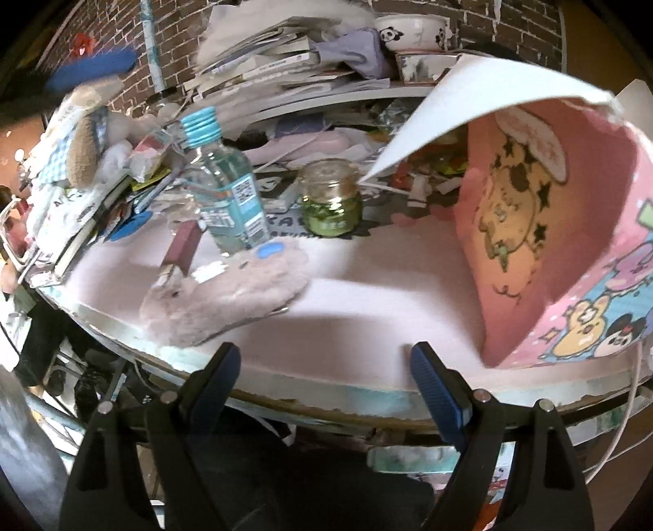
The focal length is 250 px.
For the teal cap at (201, 127) to come late in a sideways sweep across the picture, which side should the sweep start on, left or right?
[A] right
[B] left
Answer: A
Sorting detections by x ascending, would the teal cap at (201, 127) come before or after an object sitting exactly at the image centre?
[A] before
[B] after
Answer: A
